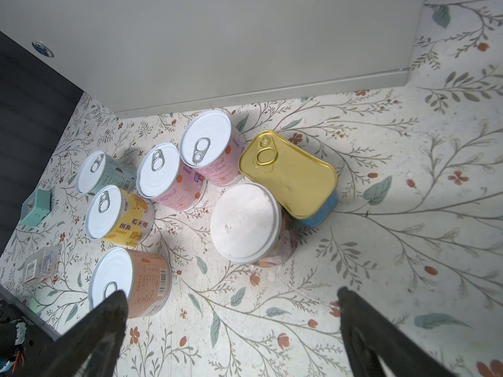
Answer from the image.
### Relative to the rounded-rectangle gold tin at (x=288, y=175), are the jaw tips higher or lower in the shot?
Lower.

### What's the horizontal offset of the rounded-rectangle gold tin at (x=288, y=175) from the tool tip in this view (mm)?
Right 54 mm.

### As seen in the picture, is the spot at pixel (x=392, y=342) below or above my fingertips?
Below.

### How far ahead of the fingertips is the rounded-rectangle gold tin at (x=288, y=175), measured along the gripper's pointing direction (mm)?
127 mm.

